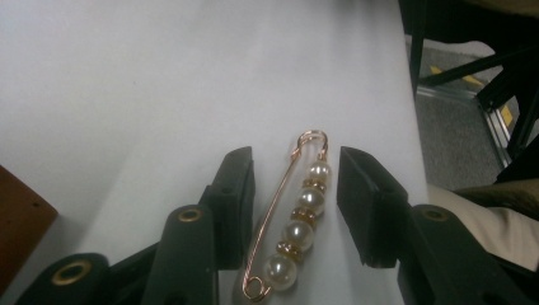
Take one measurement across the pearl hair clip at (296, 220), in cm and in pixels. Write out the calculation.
Real span ≈ 1.9 cm
Opposite edges: (269, 208), (313, 228)
Span in pixels = √((313 - 269)² + (228 - 208)²) = 48 px
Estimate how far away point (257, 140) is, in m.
0.13
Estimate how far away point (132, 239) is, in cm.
9.9
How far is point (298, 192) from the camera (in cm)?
12.0
